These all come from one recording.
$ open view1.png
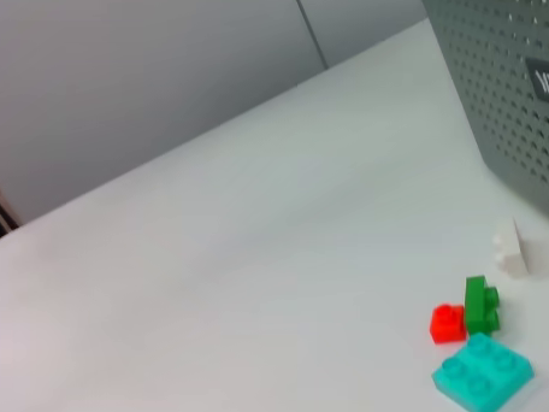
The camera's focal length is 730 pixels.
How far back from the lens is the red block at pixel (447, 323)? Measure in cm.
34.5
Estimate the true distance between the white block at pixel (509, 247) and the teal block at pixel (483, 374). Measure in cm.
7.7
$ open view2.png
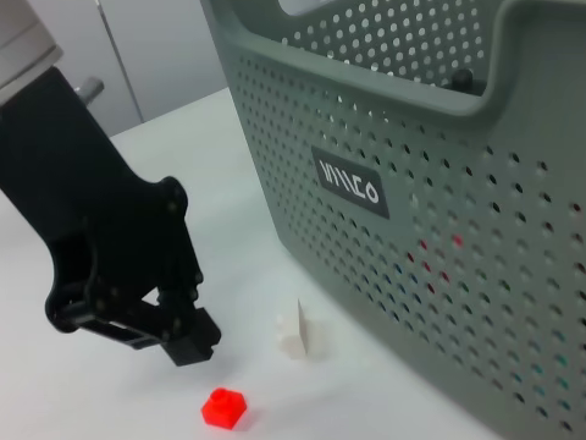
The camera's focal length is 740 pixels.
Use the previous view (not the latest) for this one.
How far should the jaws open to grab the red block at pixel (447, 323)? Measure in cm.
1.6
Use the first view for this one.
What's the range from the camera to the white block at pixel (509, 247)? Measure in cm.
37.1
